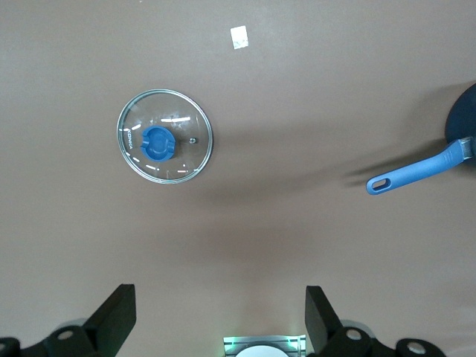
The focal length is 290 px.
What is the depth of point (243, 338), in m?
0.676
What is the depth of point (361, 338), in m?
0.101
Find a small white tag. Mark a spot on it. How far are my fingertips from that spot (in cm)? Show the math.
Where the fingertips would meet: pixel (222, 290), depth ≈ 16.4 cm
Small white tag: pixel (239, 36), depth ≈ 45.8 cm
Forward = object depth − fingertip depth = 45.8 − 16.4 = 29.4 cm
Right of the fingertips ≈ 1.0 cm
Down from the fingertips ≈ -29.4 cm
Distance = √(forward² + right² + down²) = √(29.4² + 1.0² + (-29.4)²) = 41.6 cm
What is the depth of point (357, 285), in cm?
61.6
